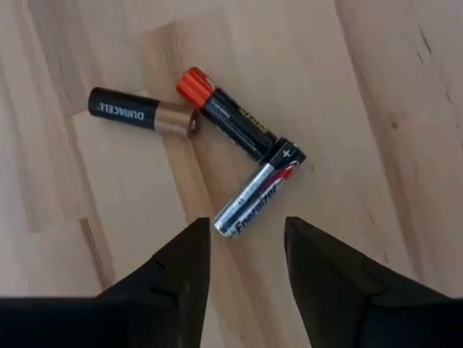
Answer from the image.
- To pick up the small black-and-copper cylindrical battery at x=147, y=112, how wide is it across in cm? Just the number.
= 1.2
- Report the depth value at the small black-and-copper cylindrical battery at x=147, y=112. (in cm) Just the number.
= 13.6
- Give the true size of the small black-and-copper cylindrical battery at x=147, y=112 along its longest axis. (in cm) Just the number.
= 4.9
